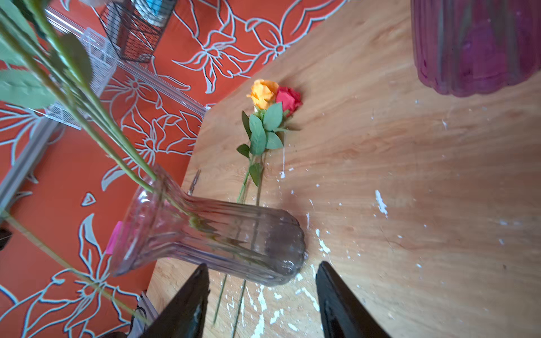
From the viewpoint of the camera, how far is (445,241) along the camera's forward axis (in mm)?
175

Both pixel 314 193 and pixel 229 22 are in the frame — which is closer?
pixel 314 193

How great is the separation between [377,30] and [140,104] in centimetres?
82.2

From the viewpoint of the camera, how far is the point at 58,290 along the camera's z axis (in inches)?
21.89

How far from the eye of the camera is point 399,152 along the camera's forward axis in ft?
0.756

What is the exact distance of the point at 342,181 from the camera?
0.271 m

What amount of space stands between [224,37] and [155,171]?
0.548 m

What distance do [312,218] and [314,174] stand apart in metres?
0.067

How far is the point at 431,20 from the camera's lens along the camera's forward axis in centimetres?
16.4

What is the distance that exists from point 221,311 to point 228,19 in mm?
658

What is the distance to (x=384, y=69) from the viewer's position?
0.937 ft

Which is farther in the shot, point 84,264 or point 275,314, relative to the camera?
point 84,264

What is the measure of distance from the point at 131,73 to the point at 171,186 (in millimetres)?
815

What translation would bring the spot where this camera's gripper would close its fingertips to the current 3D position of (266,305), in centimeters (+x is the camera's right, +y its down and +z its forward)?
(0.5, 15.2, 19.3)

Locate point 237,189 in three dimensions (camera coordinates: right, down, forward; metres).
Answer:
(-0.064, 0.060, 0.465)

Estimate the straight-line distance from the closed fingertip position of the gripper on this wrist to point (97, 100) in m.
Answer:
0.158

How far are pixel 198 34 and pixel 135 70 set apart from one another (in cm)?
35.6

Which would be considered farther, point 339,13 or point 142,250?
point 339,13

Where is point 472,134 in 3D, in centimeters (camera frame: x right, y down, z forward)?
(20.8, -2.7, 18.8)

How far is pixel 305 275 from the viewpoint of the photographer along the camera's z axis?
0.855 feet

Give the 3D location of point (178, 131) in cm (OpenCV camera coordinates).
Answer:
(-38.5, -13.2, 85.1)

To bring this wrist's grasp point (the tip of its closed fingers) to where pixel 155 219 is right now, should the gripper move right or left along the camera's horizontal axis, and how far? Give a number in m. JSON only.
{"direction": "left", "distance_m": 0.086}

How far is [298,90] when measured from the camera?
0.428m

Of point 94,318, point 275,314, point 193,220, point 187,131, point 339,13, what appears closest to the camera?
point 193,220

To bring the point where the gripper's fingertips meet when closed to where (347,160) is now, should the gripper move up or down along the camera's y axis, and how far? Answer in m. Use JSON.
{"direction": "up", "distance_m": 0.055}

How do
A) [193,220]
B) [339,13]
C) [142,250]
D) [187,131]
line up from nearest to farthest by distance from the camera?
[142,250], [193,220], [339,13], [187,131]

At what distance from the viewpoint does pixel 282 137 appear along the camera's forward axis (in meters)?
0.411
